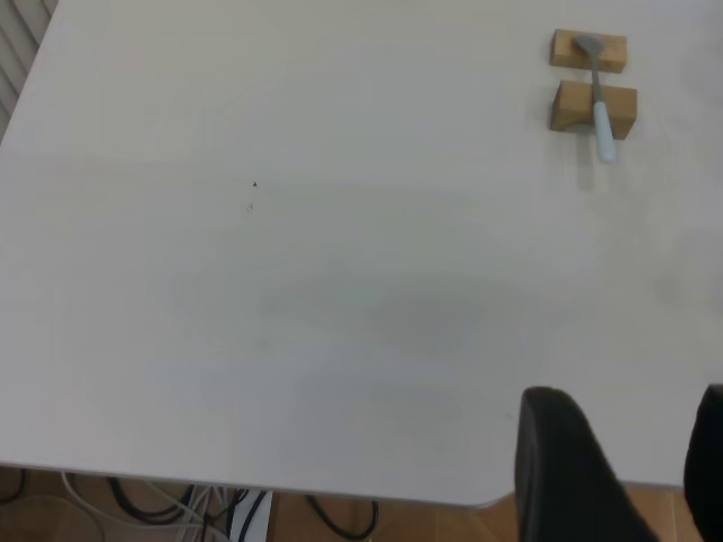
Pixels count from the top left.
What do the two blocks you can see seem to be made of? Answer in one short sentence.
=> They seem to be made of wood.
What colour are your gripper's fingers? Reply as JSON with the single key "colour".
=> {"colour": "black"}
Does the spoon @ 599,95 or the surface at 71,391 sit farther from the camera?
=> the spoon @ 599,95
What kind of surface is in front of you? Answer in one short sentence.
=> It is a smooth white tabletop.
